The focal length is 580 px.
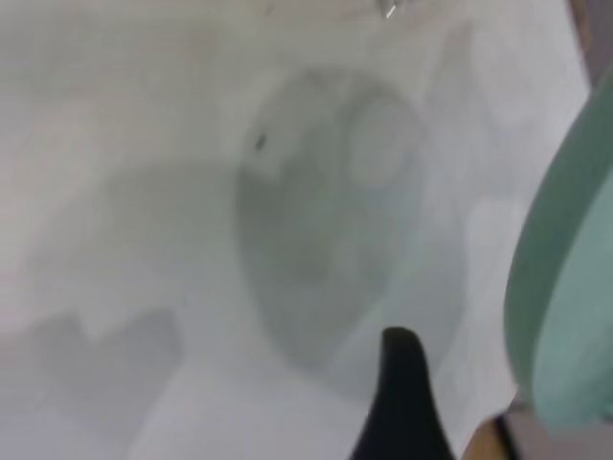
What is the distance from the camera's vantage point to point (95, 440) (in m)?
0.199

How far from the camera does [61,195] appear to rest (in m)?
0.196

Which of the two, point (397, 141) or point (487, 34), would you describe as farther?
point (487, 34)

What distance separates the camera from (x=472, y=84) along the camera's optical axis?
0.447 m

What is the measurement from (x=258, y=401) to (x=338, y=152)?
0.135m

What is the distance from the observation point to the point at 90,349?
20.0 cm

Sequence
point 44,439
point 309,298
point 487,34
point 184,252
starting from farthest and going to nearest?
point 487,34, point 309,298, point 184,252, point 44,439

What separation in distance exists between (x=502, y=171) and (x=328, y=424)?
0.278 m

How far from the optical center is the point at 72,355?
0.639ft

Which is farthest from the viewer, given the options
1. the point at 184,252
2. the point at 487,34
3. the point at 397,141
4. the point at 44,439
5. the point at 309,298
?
the point at 487,34

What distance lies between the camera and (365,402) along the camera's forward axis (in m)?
0.315

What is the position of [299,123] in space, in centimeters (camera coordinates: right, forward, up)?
(-0.7, 29.1, 5.7)

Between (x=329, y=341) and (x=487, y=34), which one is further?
(x=487, y=34)

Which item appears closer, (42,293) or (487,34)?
(42,293)

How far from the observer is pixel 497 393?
443 mm

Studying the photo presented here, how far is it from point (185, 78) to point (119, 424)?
135 mm

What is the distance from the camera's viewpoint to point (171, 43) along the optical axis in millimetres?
235

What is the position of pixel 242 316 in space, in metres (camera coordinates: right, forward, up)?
(-0.030, 0.253, -0.034)

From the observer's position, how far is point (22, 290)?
18.4 centimetres

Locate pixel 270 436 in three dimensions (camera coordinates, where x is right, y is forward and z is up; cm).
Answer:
(-1.9, 26.0, -8.8)

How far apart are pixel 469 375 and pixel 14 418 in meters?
0.306

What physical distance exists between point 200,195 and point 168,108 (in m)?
0.036

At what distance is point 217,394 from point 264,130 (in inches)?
4.69
